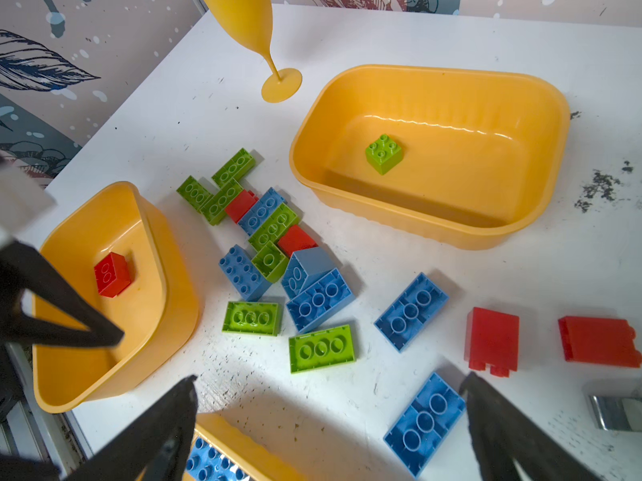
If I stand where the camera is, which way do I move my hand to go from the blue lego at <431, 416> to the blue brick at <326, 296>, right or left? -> left
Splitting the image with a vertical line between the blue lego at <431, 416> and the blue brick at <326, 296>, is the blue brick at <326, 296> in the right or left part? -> left
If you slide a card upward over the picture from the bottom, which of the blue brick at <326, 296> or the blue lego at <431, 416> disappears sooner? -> the blue lego
